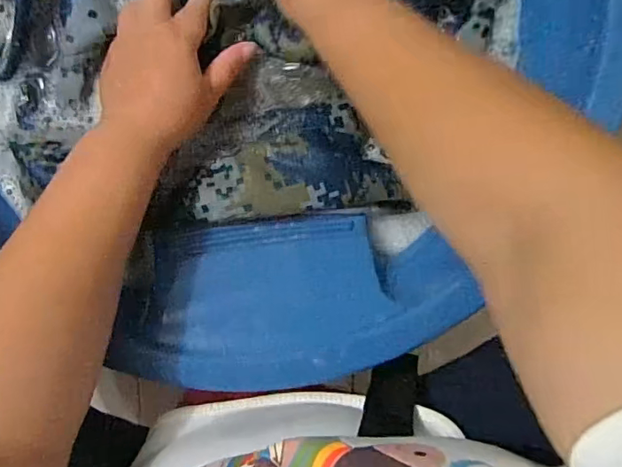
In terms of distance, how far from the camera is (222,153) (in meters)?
0.371

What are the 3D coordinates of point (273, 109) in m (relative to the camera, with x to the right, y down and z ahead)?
(-0.031, -0.094, 0.394)

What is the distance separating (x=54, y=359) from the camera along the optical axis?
10.01 inches

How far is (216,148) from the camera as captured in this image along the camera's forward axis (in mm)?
374

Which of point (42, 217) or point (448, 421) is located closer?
point (42, 217)

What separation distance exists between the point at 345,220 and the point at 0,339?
234 mm

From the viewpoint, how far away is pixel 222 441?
0.309 meters

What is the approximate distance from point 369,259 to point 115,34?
239 millimetres

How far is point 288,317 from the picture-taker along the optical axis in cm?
35.9

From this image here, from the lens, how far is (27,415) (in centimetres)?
23.8

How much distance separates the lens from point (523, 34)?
1.314 feet

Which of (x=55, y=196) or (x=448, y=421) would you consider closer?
(x=55, y=196)

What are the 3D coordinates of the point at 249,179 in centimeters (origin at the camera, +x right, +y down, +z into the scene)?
(-4.5, -3.8, 36.0)

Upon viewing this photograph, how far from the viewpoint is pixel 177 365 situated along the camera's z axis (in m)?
0.343

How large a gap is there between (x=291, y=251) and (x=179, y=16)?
18.2cm

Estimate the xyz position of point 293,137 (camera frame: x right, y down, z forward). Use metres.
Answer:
(-0.015, -0.067, 0.369)

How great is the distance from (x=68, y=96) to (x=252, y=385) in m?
0.246

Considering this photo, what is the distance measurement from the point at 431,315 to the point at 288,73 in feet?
0.647

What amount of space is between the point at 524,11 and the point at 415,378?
269 mm

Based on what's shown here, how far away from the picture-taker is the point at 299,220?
0.379 m
